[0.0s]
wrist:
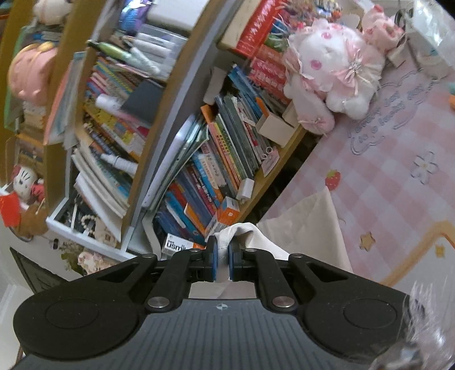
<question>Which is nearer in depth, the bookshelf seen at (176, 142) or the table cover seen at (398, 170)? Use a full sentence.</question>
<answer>The nearer to the camera, of the bookshelf seen at (176, 142) and the table cover seen at (398, 170), is the table cover.</answer>
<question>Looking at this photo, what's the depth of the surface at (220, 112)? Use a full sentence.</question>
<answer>The surface at (220, 112) lies at roughly 48.1 cm from the camera.</answer>
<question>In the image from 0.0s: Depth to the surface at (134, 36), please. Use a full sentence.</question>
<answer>From the lens, the surface at (134, 36) is about 31.8 cm away.</answer>
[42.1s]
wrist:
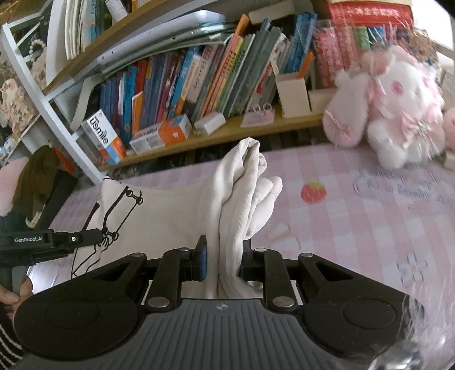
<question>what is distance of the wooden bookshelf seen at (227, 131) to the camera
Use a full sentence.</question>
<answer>From the viewpoint of this photo, the wooden bookshelf seen at (227, 131) is 40.9 cm away.</answer>
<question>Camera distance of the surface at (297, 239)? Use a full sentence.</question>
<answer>The photo places the surface at (297, 239) at a depth of 24.4 cm.</answer>
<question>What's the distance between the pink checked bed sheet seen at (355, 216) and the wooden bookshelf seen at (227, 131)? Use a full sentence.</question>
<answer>Between the pink checked bed sheet seen at (355, 216) and the wooden bookshelf seen at (227, 131), the distance is 28.2 cm.</answer>
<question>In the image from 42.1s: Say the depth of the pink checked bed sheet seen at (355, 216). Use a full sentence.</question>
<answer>The distance from the camera to the pink checked bed sheet seen at (355, 216) is 22.9 cm.</answer>
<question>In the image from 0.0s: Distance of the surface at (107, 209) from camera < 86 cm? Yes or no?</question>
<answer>yes</answer>
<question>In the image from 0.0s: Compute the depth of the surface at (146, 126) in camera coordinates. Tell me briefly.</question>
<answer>The depth of the surface at (146, 126) is 43.7 cm.</answer>
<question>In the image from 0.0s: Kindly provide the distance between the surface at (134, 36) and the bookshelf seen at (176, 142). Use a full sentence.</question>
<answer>The segment joining the surface at (134, 36) and the bookshelf seen at (176, 142) has a length of 24.8 cm.</answer>
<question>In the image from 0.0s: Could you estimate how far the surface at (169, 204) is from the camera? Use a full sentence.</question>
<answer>The z-distance from the camera to the surface at (169, 204) is 61.6 cm.</answer>
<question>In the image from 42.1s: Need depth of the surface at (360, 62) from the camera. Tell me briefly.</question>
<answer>The depth of the surface at (360, 62) is 23.9 cm.</answer>
